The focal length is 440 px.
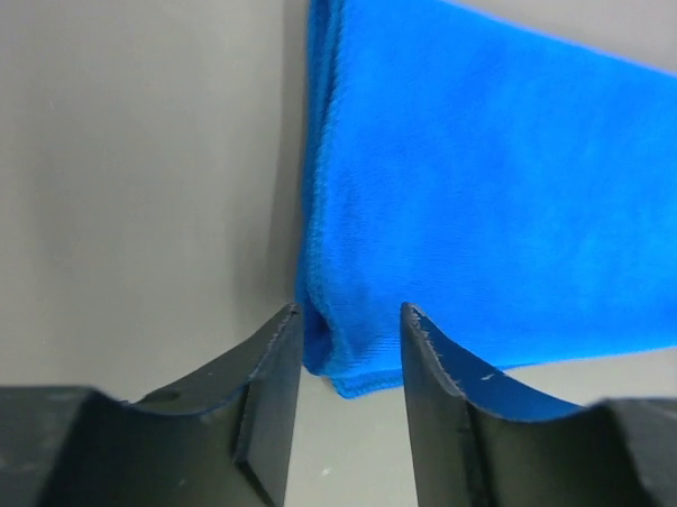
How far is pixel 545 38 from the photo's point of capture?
21.7 centimetres

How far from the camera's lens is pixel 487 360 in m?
0.22

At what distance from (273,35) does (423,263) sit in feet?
0.38

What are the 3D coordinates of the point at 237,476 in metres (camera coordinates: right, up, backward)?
(-0.016, -0.035, -0.068)

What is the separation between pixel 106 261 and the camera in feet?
0.53

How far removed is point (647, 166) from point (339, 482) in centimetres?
25.8

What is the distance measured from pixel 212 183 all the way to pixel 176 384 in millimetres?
109

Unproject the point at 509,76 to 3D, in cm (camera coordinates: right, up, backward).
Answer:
(8.3, 8.6, -21.0)

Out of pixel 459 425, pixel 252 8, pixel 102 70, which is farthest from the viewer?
pixel 252 8

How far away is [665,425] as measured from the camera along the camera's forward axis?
0.103ft

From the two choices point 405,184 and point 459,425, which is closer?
point 459,425

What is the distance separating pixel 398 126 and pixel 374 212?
39 mm

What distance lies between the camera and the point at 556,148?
23.0cm

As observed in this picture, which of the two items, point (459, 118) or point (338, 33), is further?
point (459, 118)

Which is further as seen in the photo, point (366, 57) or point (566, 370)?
point (566, 370)

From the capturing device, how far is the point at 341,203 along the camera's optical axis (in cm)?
17.7

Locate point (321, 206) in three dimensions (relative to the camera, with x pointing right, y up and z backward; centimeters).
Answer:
(-0.7, 1.8, -17.2)

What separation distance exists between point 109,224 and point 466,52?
0.17 m

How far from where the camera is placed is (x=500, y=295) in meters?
0.22

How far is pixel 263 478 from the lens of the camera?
3.27 inches

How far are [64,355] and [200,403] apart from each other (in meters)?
0.12

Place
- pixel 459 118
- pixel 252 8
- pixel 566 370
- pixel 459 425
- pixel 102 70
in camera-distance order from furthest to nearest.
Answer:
pixel 566 370 > pixel 459 118 > pixel 252 8 > pixel 102 70 > pixel 459 425

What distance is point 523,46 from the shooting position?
0.21 metres
